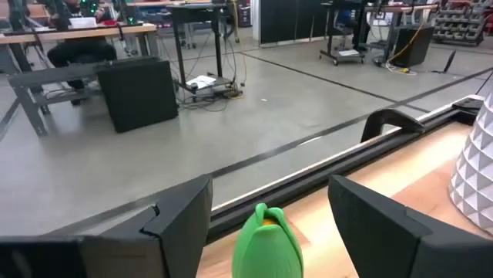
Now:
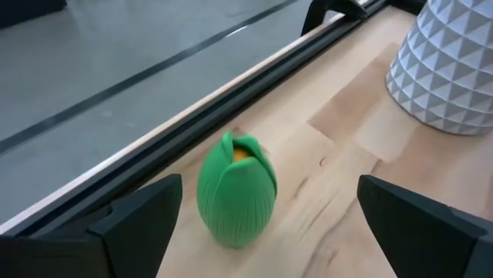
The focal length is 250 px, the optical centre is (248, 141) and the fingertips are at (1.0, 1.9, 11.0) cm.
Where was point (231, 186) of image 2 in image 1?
[258, 248]
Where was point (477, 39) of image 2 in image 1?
out of view
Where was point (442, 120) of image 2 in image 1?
out of view
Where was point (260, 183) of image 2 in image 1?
[283, 252]
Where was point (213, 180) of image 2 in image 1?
[244, 242]
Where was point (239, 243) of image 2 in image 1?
out of view
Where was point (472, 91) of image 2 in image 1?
out of view
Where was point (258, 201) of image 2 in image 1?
[280, 271]
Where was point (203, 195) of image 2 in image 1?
[236, 261]
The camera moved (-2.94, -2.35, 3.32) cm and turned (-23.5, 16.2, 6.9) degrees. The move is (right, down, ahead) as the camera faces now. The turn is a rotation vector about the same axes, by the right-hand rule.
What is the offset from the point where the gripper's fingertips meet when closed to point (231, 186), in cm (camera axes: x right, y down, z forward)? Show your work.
In image 1: (258, 248)
Lens distortion: small
Without the rotation = (258, 248) rotated by (23.5, -16.2, -6.9) degrees = (194, 143)
Parallax in y = 143 − 186 = -43 px
Pixels from centre = 143 − 141 = 2 px
Depth = (focal length × move down − pixels from centre × move ahead) ÷ parallax = (250 × (-2.35) − 2 × 3.32) ÷ (-43) = (-587.5 − 6.64) ÷ (-43) = -594.14 ÷ (-43) = 13.8 cm
Right of the camera = (x − centre x) × depth ÷ focal length = (231 − 248) × 13.8 ÷ 250 = -0.9 cm
Down from the camera = (y − centre y) × depth ÷ focal length = (186 − 141) × 13.8 ÷ 250 = 2.5 cm
From the fingertips = (right, down, depth) − fingertips = (-0.9, 2.5, 13.8) − (1.0, 1.9, 11.0) = (-1.9, 0.6, 2.8) cm
Would closing now pinch that exact spot? no
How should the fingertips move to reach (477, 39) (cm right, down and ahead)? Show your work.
In image 1: out of view, so can't triangulate
Depth by eye ≈ 20.9 cm
Right of the camera ≈ 19.3 cm
Down from the camera ≈ -8.6 cm
From the fingertips = (right, down, depth) − fingertips = (19.3, -8.6, 20.9) − (1.0, 1.9, 11.0) = (18.3, -10.5, 9.9) cm
Would closing now pinch that exact spot? no
